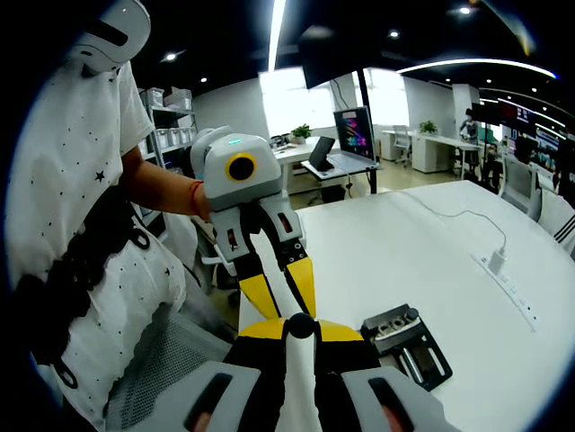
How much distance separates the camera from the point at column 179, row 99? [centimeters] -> About 190.6 centimeters.
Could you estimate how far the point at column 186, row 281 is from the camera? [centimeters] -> 28.3 centimeters, roughly.
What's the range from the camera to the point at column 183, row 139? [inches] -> 81.8 inches.
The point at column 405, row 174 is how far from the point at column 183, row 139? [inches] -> Just about 142.5 inches.
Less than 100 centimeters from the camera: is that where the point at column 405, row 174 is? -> No
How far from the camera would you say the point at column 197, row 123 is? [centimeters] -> The point at column 197, row 123 sits about 360.1 centimeters away.
